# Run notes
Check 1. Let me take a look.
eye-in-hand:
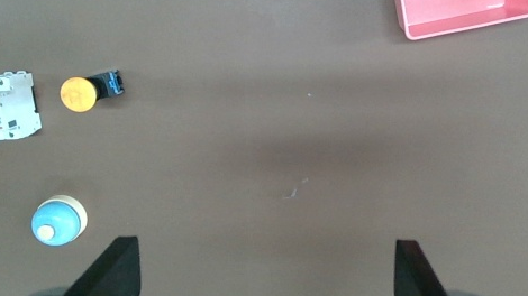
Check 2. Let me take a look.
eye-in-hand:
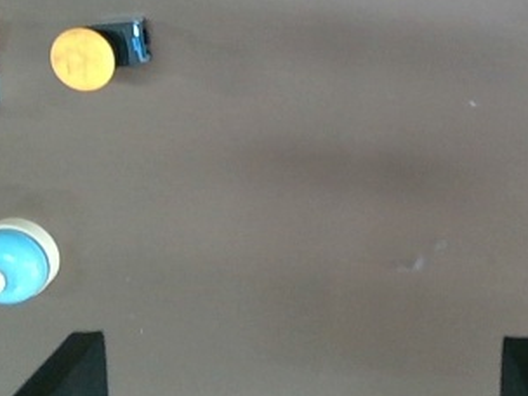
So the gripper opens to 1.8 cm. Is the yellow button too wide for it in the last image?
Yes
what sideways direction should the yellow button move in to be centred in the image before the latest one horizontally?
Right
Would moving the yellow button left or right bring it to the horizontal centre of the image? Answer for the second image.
Right
